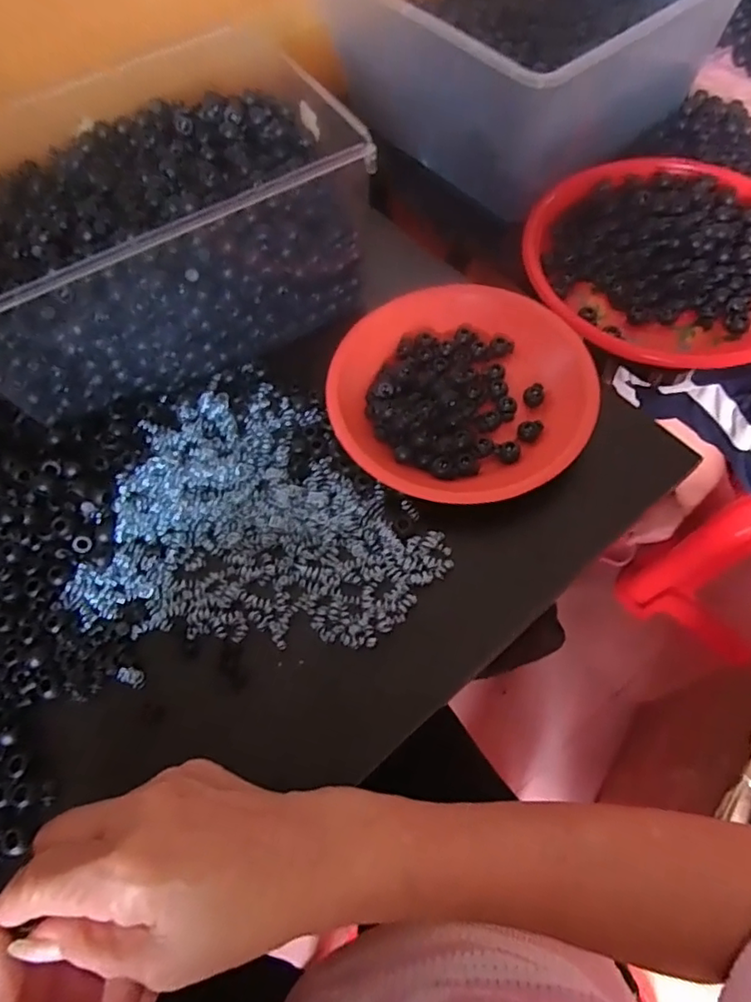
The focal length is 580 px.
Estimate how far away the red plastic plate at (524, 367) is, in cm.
43.7
